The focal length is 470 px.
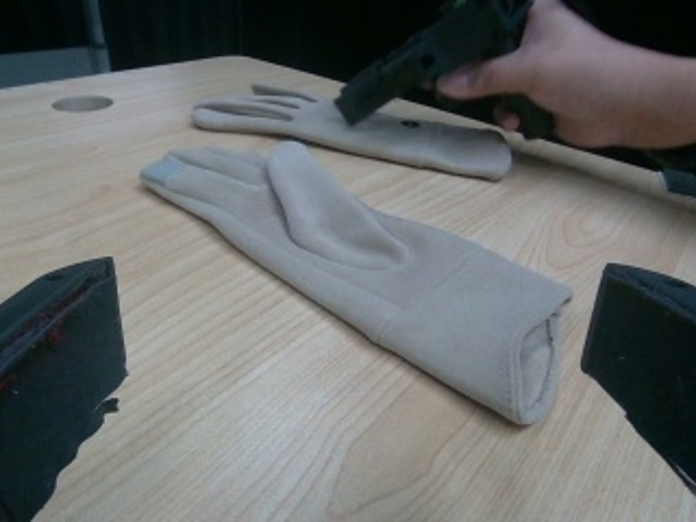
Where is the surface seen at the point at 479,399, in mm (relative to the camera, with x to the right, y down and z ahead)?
(45, 48, 168)

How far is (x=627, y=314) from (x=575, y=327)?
0.441ft

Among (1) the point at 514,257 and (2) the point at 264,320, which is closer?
(2) the point at 264,320

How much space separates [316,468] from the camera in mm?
140

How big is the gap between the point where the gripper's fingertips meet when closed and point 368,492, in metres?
0.06

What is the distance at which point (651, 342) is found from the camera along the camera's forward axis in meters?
0.08

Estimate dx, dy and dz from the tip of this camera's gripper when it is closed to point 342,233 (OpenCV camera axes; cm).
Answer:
(-0.3, -2.2, 13.3)

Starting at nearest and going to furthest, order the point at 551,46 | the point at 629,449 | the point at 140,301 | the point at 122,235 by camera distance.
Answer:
the point at 629,449 → the point at 140,301 → the point at 122,235 → the point at 551,46

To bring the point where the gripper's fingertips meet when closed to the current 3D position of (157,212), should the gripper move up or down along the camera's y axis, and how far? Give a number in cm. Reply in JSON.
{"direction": "up", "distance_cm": 3.5}

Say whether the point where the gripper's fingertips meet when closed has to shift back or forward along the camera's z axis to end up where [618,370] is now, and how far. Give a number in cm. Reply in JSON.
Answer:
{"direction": "back", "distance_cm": 2.5}

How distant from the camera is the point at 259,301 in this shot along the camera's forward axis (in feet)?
0.67

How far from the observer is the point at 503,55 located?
31.4 centimetres

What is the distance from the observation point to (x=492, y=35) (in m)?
0.30

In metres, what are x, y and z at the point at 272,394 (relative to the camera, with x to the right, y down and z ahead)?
(-0.026, 0.046, 0.161)

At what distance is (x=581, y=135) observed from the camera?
327mm

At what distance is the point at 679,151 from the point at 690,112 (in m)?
0.03

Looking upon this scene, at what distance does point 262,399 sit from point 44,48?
1.32 meters

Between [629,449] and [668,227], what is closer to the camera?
[629,449]

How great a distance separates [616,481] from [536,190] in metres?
0.22

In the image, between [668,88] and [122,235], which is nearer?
[122,235]

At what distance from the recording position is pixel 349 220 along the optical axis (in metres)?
0.25

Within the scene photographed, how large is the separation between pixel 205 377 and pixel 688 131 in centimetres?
30.6

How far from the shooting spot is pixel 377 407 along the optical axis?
163mm

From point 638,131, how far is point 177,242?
11.21 inches

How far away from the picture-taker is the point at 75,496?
0.404 ft

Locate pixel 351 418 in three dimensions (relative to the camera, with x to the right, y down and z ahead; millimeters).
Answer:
(1, 52, 157)

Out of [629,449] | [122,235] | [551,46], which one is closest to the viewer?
[629,449]
